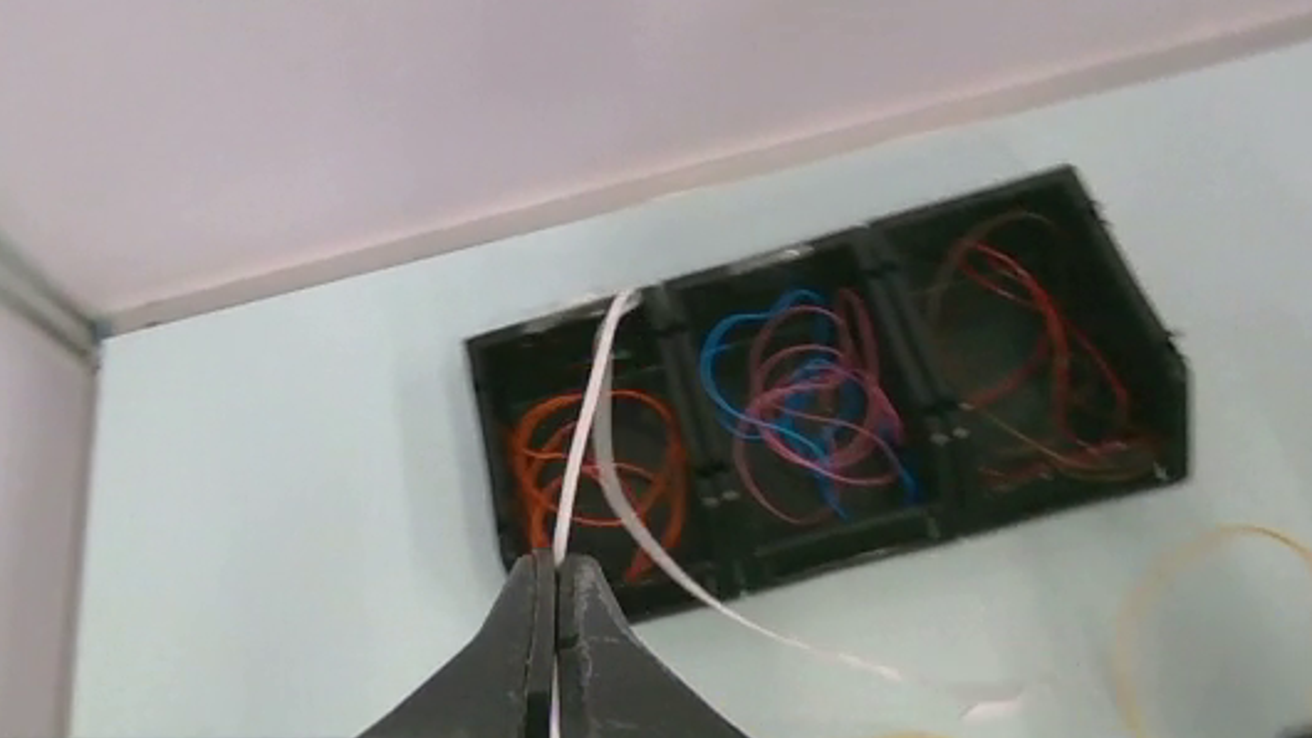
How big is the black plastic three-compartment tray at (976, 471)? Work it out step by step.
True size ~ 30.2 cm
Edge pixels: (618, 461), (1153, 315)
Size in pixels = sqrt((1153 - 618)**2 + (461 - 315)**2) = 555 px
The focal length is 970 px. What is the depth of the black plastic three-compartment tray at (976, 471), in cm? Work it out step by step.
Depth = focal length * true size / size in pixels = 970 * 30.2 / 555 = 52.8 cm
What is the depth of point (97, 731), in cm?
61.5
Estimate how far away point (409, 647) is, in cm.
59.3
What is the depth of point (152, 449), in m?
0.70
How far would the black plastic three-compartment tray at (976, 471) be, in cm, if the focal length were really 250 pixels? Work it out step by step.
Depth = focal length * true size / size in pixels = 250 * 30.2 / 555 = 13.6 cm
